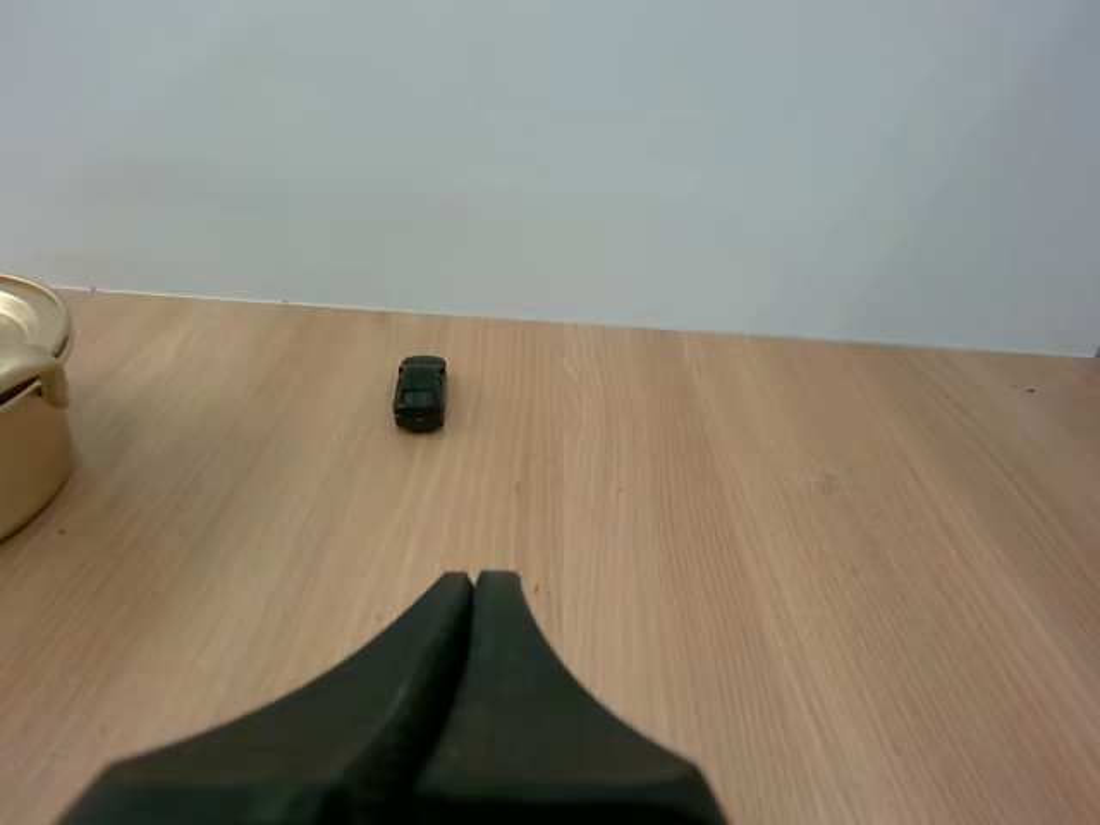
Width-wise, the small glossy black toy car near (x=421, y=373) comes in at 0.027 meters.
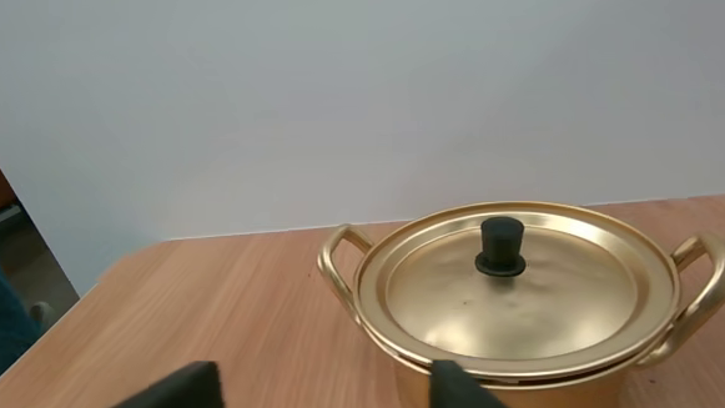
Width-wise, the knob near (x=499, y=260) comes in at 0.020 meters.
